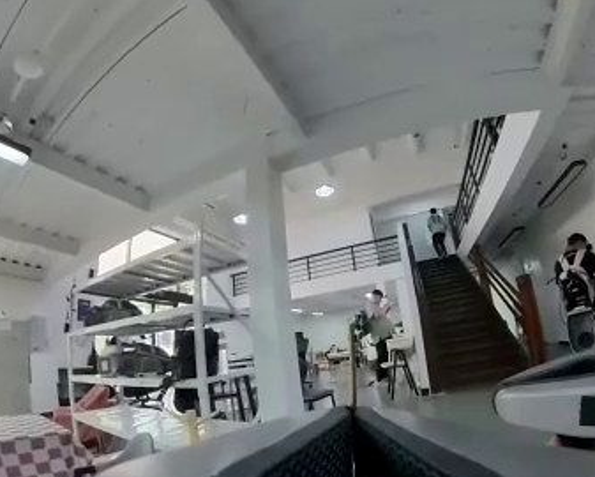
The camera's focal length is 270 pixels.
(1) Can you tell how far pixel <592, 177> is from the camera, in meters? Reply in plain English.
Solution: The estimated depth of pixel <592, 177> from the camera is 2.150 m.
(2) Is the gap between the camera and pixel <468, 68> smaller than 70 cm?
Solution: no
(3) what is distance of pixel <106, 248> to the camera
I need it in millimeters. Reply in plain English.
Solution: The camera sees pixel <106, 248> at a depth of 3343 mm.
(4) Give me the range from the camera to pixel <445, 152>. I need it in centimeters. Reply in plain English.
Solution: From the viewpoint of this photo, pixel <445, 152> is 680.2 cm away.
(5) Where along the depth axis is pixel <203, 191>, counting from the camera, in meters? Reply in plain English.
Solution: Along the camera's viewing axis, pixel <203, 191> is 2.564 m out.
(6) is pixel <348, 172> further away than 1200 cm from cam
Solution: no
